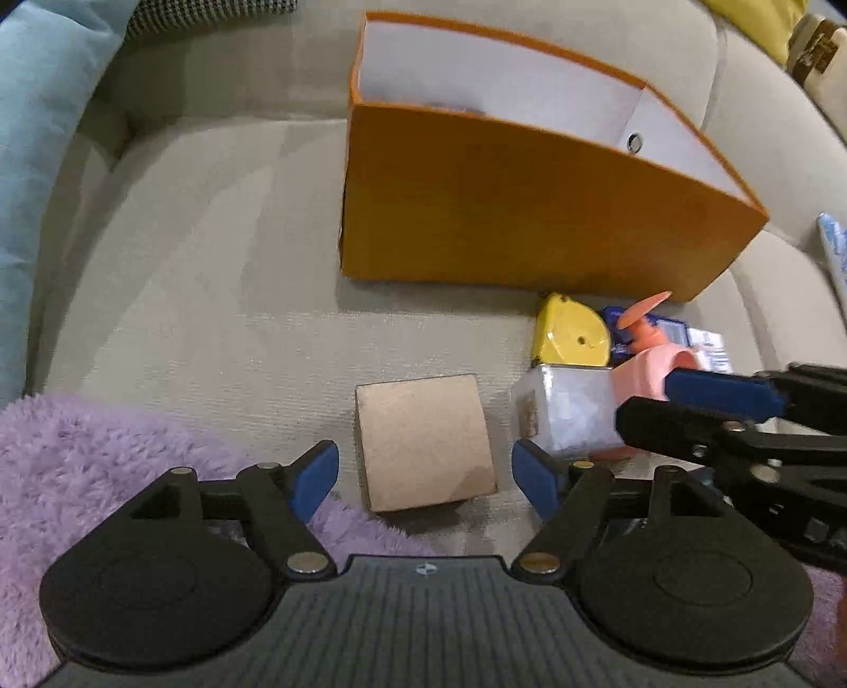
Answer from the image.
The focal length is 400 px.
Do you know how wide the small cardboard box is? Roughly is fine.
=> 6 cm.
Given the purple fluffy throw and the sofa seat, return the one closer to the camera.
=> The purple fluffy throw.
